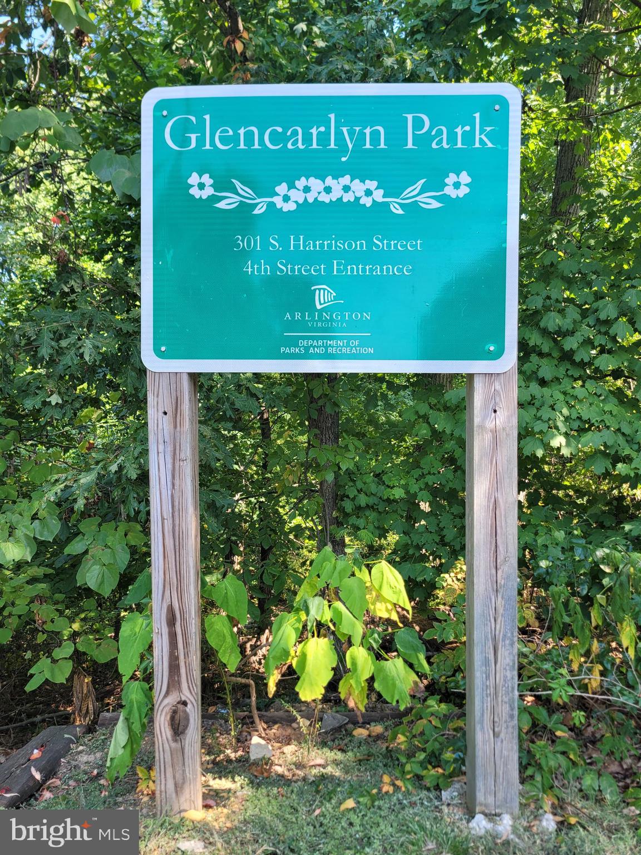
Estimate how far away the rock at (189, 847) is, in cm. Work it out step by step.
Edges: (176, 846), (205, 846)
Actual size ≈ 8.7 cm
Size in the image = 205 − 176 = 29 px
Focal length ≈ 640 px
Distance from the camera = focal length × actual size / size in the image = 640 × 8.7 / 29 = 192.0 cm
